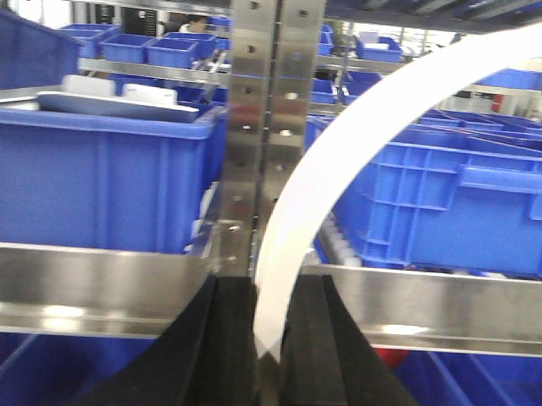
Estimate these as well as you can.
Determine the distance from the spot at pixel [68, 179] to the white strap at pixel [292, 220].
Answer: 16.2 inches.
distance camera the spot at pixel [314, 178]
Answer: 3.7 inches.
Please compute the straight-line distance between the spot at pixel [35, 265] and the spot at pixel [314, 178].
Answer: 17.2 inches.
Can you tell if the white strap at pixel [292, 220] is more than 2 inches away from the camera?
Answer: Yes.
